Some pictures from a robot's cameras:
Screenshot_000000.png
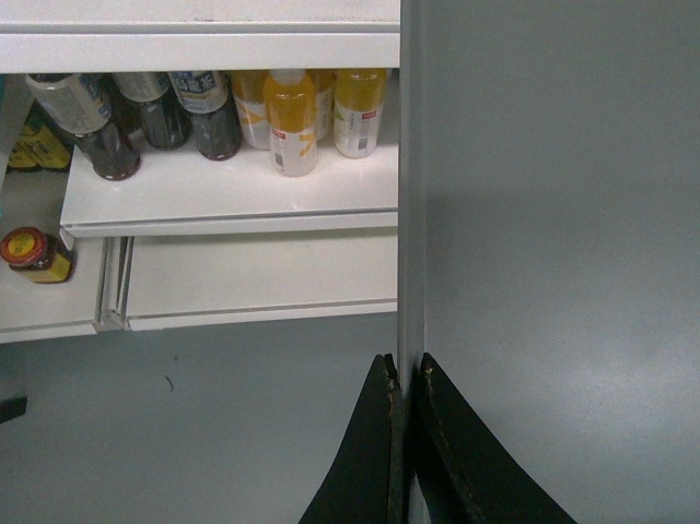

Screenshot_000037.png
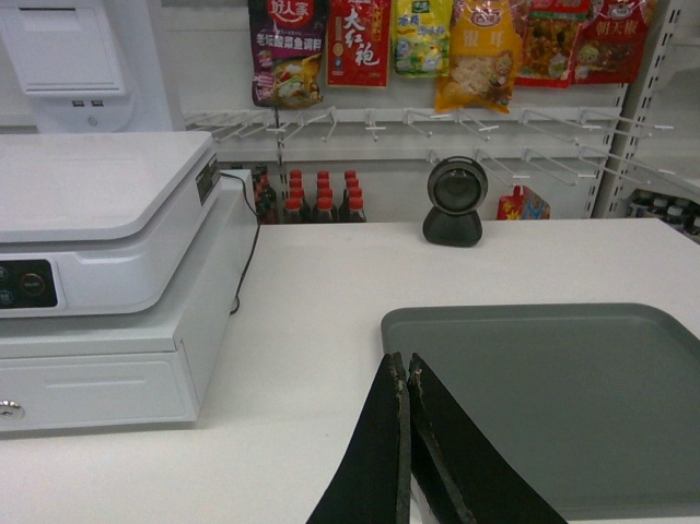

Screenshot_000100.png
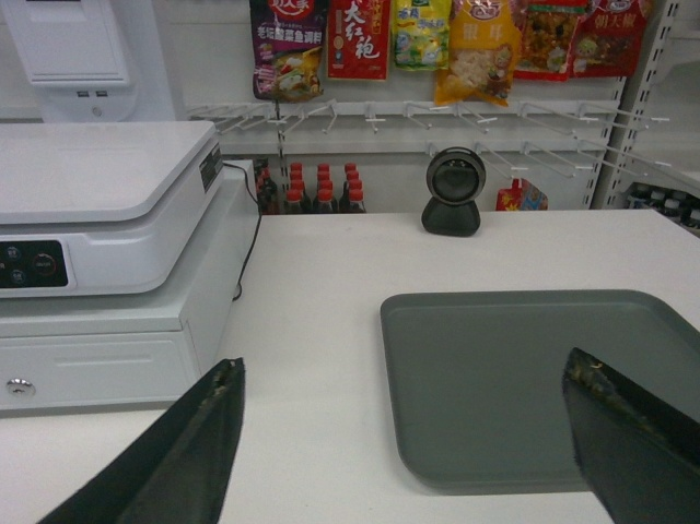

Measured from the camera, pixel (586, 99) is 44.3 inches away.
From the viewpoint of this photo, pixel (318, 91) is 40.3 inches away.
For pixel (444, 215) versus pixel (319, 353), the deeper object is pixel (444, 215).
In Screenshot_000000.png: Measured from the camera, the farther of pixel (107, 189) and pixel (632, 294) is pixel (107, 189).
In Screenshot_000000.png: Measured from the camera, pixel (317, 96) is 21.3 inches away.
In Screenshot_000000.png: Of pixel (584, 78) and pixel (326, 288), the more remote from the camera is pixel (326, 288).
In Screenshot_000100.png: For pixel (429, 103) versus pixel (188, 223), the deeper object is pixel (429, 103).
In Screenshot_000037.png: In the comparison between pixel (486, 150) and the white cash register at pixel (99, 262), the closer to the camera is the white cash register at pixel (99, 262).
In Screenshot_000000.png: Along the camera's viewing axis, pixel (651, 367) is 4.5 inches out.
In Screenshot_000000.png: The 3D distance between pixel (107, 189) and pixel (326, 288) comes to 15.8 inches.
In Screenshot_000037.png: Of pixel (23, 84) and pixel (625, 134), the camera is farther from pixel (625, 134).
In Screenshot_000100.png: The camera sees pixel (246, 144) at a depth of 44.1 inches.
